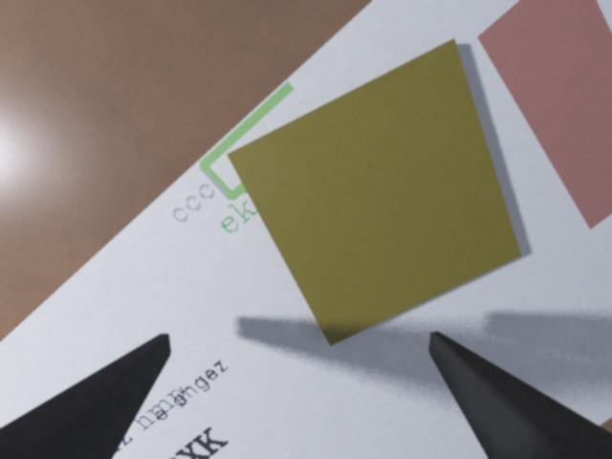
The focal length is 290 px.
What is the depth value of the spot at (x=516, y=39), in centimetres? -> 11.1
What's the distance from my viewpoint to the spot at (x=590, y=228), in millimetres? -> 131
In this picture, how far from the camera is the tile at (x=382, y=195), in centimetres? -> 11.5
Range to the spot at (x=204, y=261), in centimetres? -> 12.2
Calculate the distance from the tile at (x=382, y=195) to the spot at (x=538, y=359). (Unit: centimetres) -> 12.3
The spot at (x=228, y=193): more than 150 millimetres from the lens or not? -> No.
